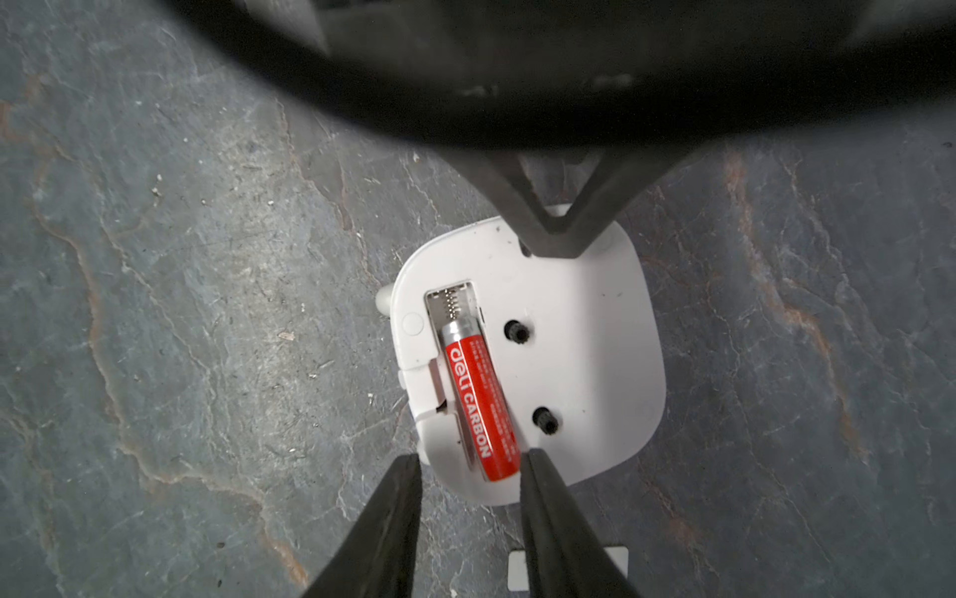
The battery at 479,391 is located 0.9 inches from the end effector's fingertips.
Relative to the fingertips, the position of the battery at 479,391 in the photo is higher.
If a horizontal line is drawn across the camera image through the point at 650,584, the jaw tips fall above it.
